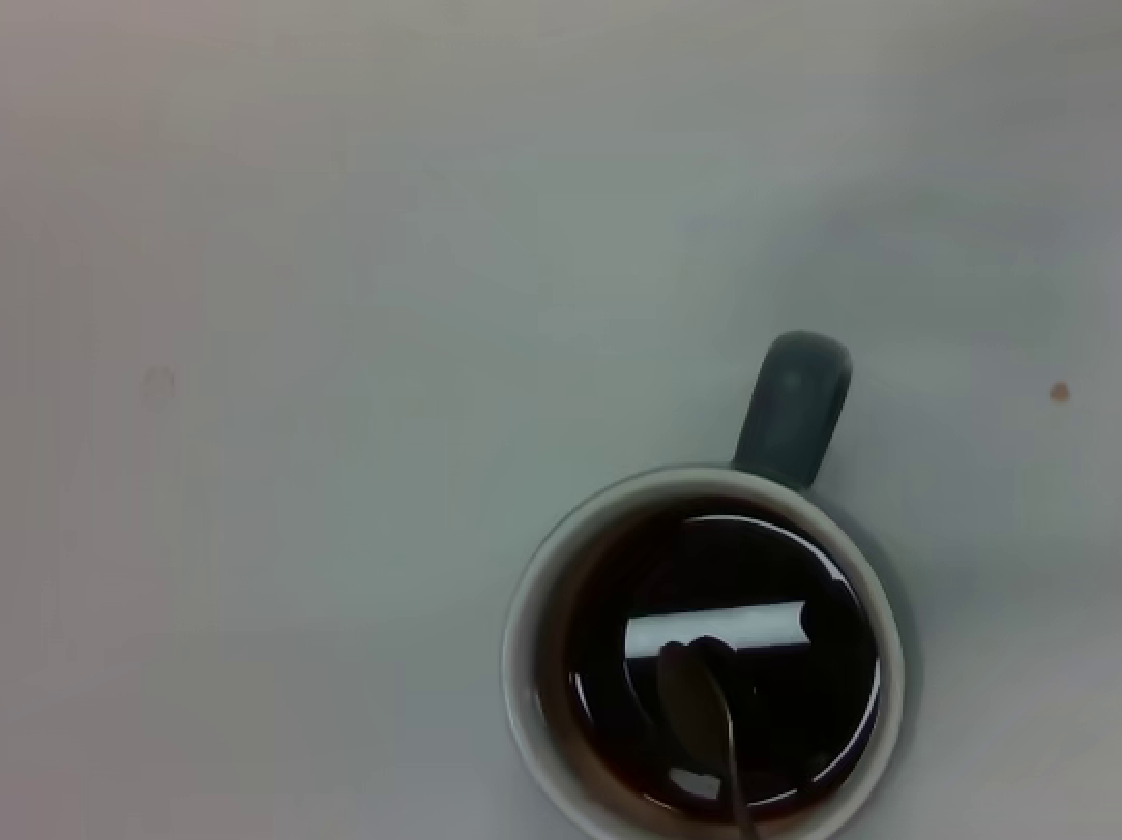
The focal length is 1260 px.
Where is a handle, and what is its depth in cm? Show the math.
Position in the image: (802, 383)
Edge pixels: (754, 394), (835, 419)
Size in pixels = sqrt((835 - 754)^2 + (419 - 394)^2) = 85 px
Actual size ≈ 1.9 cm
Distance from the camera = focal length * actual size / size in pixels = 1260 * 1.9 / 85 = 28.2 cm
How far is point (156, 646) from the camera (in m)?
0.364
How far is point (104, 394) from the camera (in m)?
0.373
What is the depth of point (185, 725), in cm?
36.0
